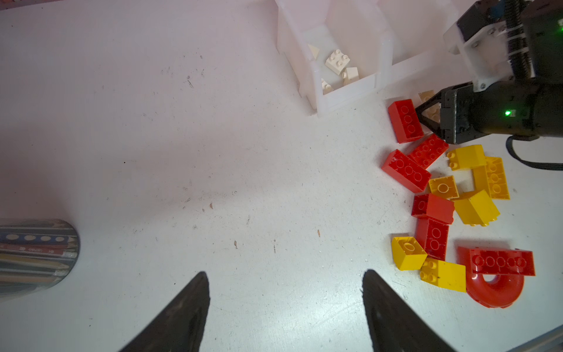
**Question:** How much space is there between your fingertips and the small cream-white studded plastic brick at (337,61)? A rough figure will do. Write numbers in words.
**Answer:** Thirty-six centimetres.

